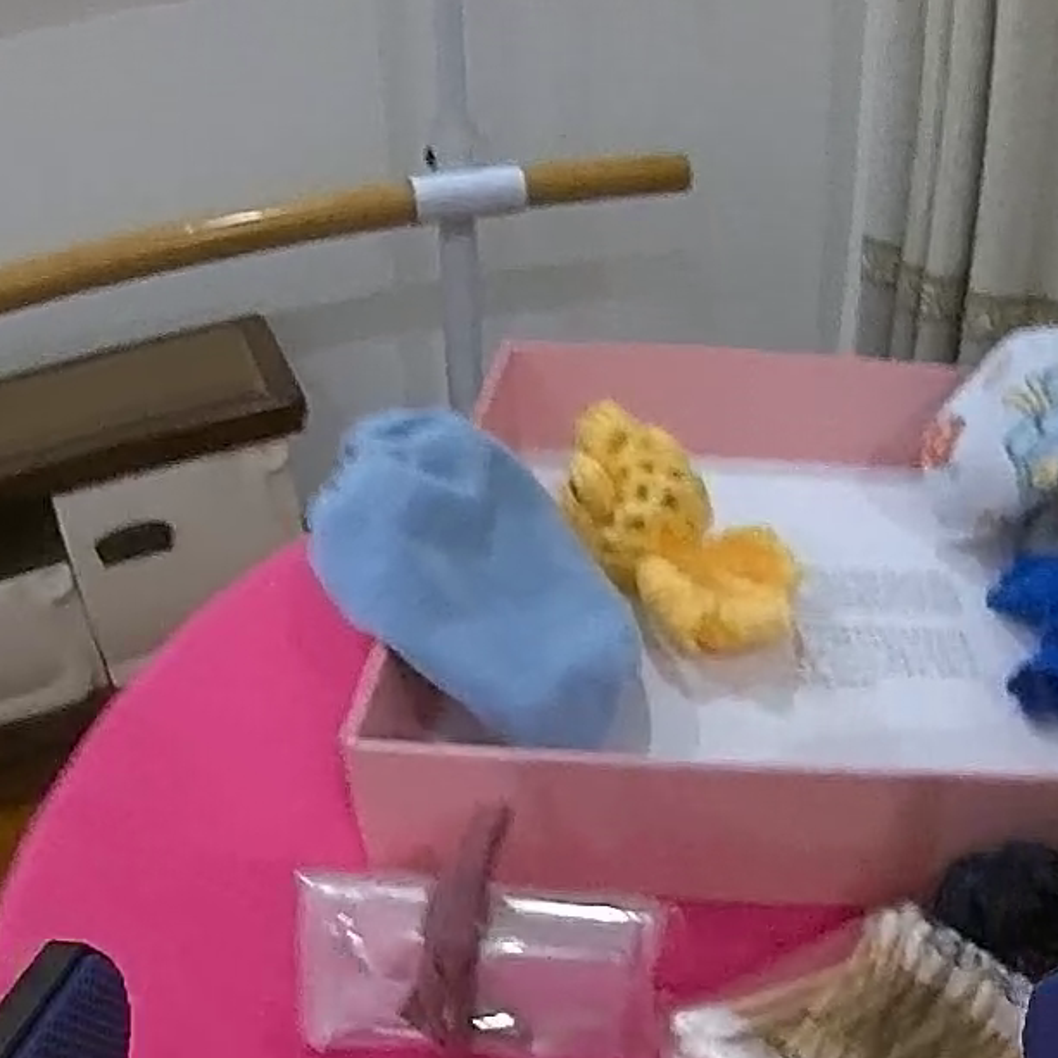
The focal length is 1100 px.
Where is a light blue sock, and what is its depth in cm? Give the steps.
Position in the image: (437, 542)
Endpoints: (338, 465), (627, 689)
Size in pixels = √((627 − 338)² + (689 − 465)²) = 366 px
Physical size ≈ 11.6 cm
Depth = focal length × physical size / size in pixels = 1100 × 11.6 / 366 = 34.9 cm
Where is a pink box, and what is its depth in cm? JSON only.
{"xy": [589, 822], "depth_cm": 30.1}
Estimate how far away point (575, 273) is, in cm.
179.2
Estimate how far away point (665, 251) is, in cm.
182.9
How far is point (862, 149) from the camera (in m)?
1.702
